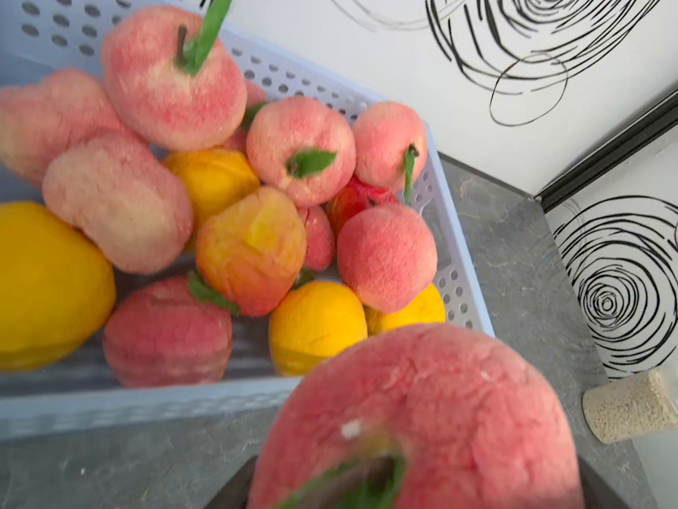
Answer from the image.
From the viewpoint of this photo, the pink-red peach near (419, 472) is 6.4 cm away.
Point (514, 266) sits 53.8 cm from the camera.
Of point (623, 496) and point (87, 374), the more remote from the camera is point (623, 496).
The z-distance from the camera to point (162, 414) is 24.0 cm.
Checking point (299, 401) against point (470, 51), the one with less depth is point (299, 401).
